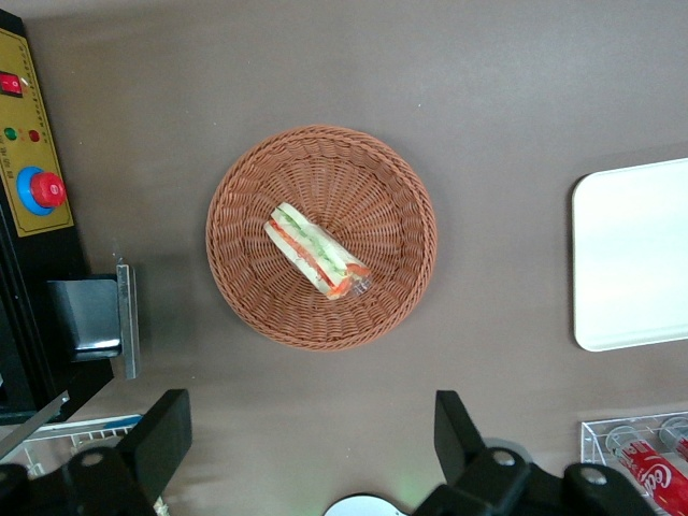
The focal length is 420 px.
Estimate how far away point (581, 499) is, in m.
0.090
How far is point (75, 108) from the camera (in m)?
0.540
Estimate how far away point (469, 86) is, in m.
0.529
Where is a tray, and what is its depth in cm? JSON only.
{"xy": [634, 252], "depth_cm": 58.3}
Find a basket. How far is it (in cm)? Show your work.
Pixel: (391, 192)
Endpoints: (205, 238), (436, 238)
Size in the image = 436 − 205 = 231 px
True size ≈ 29.3 cm
Distance from the camera = focal length × true size / size in the image = 420 × 29.3 / 231 = 53.3 cm
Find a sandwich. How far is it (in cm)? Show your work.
Pixel: (316, 254)
Endpoints: (301, 272), (331, 237)
Size in the image = √((331 − 301)² + (272 − 237)²) = 46 px
True size ≈ 5.3 cm
Distance from the camera = focal length × true size / size in the image = 420 × 5.3 / 46 = 48.4 cm
